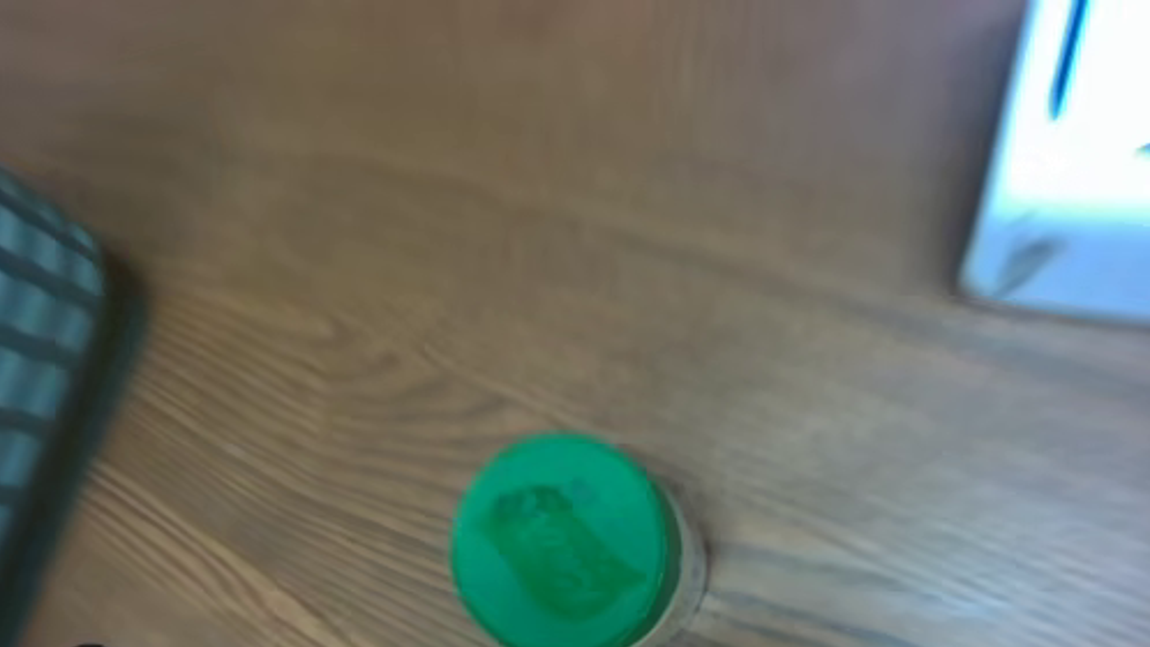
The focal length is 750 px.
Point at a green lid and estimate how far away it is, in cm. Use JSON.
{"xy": [562, 530], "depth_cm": 21.5}
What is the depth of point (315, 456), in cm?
36.0
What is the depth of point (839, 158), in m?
0.30
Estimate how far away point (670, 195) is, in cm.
32.3
